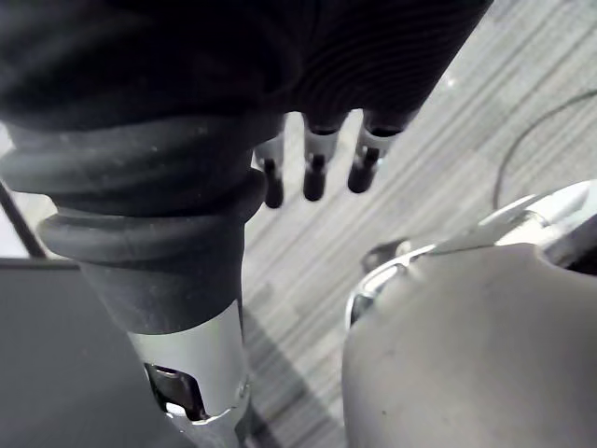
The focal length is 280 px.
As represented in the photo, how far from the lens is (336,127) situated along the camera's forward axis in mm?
118

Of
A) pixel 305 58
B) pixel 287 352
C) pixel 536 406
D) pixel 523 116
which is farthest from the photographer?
pixel 287 352

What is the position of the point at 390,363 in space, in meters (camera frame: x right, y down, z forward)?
(0.047, 0.061, 0.135)

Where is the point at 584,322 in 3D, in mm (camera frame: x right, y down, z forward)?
(110, 33, 104)

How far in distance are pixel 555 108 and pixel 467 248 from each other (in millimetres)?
502

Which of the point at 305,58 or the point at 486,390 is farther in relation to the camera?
the point at 486,390

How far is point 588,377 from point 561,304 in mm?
34

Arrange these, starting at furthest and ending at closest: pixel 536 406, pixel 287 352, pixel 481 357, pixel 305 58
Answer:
pixel 287 352 → pixel 481 357 → pixel 536 406 → pixel 305 58

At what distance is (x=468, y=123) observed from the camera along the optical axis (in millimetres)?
535

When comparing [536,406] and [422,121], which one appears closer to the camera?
[536,406]

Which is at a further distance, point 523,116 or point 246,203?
point 523,116

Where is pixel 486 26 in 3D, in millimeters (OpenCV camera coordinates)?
(375, -401, 535)

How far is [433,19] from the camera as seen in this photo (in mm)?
63

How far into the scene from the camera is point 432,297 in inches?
6.23

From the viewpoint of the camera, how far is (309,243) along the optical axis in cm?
64.1

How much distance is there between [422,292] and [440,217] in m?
0.44

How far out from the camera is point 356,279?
1.956 feet

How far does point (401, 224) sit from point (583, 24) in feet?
1.55

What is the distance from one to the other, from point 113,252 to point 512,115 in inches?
26.39

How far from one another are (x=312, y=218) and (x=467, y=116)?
359mm

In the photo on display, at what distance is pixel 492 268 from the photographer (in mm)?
155

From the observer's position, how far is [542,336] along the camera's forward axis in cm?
10.7

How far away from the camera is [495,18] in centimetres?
53.0
